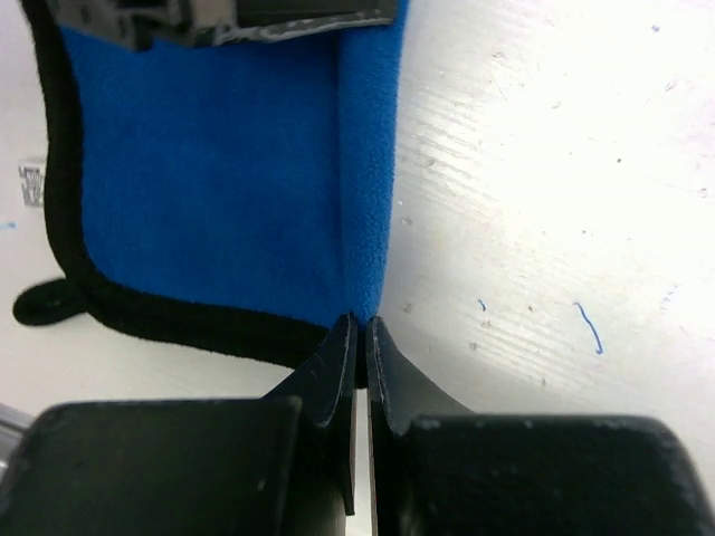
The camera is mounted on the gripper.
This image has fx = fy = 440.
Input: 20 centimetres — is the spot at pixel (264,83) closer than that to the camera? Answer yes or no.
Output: yes
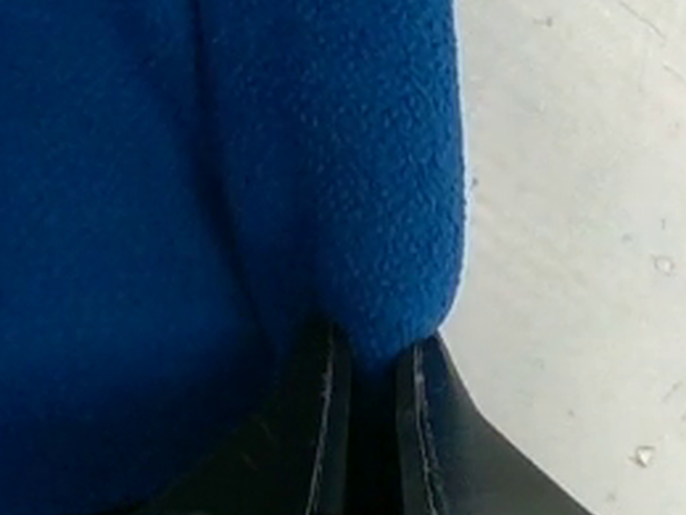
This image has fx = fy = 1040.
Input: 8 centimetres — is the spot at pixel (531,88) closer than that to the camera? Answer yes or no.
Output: no
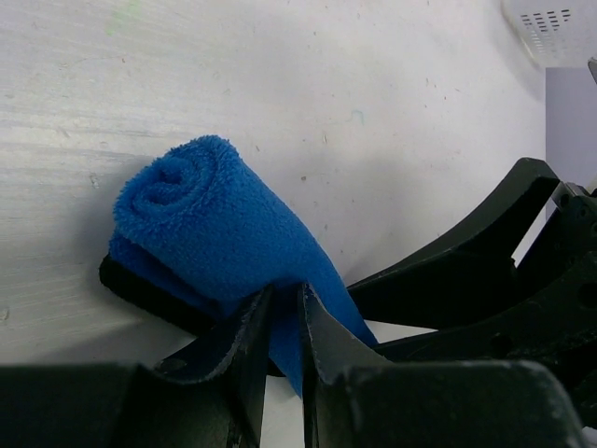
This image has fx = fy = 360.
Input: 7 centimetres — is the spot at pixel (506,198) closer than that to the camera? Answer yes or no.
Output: no
